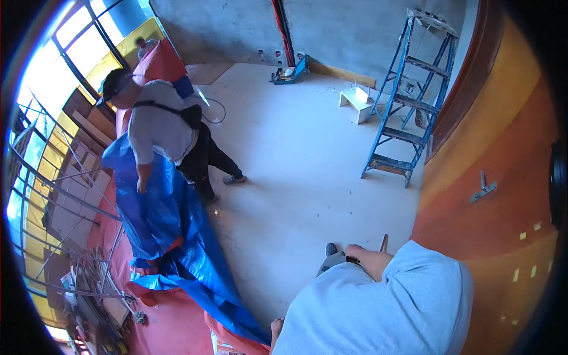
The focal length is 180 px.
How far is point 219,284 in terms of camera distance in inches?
50.43

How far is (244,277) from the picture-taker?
157.4 centimetres

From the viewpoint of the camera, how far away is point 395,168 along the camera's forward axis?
1.441 metres

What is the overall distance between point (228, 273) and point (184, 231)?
0.577 meters

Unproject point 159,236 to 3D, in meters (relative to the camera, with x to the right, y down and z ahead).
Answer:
(-1.205, 0.504, 1.391)

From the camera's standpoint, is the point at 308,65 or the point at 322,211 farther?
the point at 308,65

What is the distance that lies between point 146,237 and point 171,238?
32.4 centimetres

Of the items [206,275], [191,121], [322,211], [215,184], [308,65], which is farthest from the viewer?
[308,65]

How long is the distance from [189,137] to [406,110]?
6.692ft

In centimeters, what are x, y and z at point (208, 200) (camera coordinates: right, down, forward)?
(-74.5, 16.6, 164.8)

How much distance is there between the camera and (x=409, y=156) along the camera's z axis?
7.245 feet

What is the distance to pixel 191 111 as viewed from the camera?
0.899 metres

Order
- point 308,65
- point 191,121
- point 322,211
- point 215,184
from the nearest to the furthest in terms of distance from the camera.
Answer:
point 191,121
point 322,211
point 215,184
point 308,65

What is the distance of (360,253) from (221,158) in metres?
1.331

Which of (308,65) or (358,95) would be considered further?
(308,65)

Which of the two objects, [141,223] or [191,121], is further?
[141,223]

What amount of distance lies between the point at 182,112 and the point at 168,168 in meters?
0.979

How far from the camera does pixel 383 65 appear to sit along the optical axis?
189.3 cm

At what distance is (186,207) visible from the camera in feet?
5.100

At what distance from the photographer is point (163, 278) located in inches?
43.47

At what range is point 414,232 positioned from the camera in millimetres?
1300

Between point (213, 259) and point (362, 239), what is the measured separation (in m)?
1.344

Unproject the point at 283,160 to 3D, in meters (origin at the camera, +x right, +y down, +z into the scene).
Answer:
(-0.018, -0.250, 1.980)
